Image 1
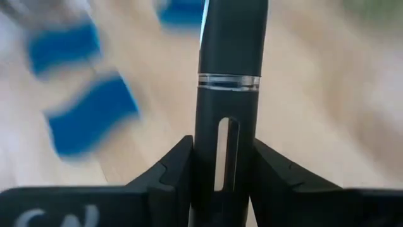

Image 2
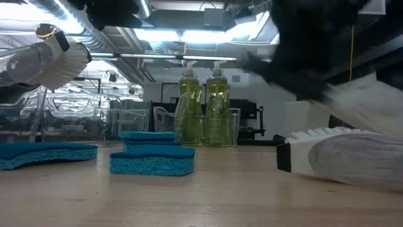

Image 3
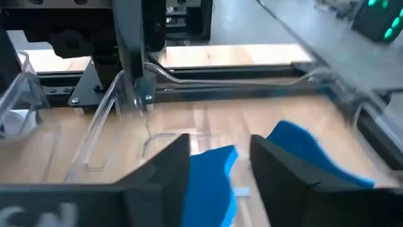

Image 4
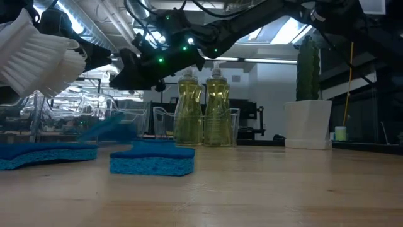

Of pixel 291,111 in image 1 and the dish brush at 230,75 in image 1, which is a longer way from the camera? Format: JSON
{"result": "pixel 291,111 in image 1"}

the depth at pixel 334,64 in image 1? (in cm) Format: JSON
{"result_cm": 23.8}

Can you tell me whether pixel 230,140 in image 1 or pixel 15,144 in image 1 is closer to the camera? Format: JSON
{"result": "pixel 230,140 in image 1"}

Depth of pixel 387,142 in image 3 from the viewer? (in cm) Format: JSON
{"result_cm": 27.8}

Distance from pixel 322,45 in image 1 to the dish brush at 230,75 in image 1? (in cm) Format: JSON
{"result_cm": 23.5}

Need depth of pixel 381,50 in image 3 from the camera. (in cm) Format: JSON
{"result_cm": 237.2}

